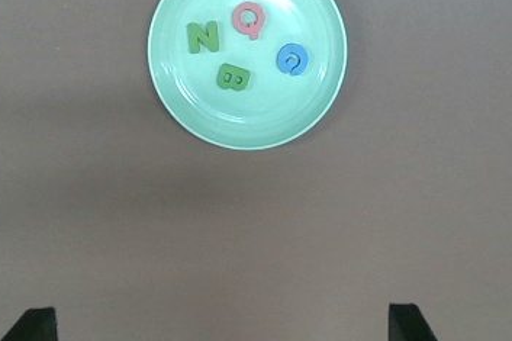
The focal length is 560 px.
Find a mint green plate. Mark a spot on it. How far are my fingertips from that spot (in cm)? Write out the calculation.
Where the fingertips would meet: at (223, 315), depth ≈ 16.4 cm
Mint green plate: at (248, 37), depth ≈ 57.6 cm
Ahead = object depth − fingertip depth = 57.6 − 16.4 = 41.2 cm
Right of the fingertips ≈ -0.1 cm
Down from the fingertips ≈ -13.6 cm
Straight-line distance = √(ahead² + right² + down²) = √(41.2² + (-0.1)² + (-13.6)²) = 43.4 cm
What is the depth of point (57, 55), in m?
0.59
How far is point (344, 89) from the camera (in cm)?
58.6
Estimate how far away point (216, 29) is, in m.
0.57
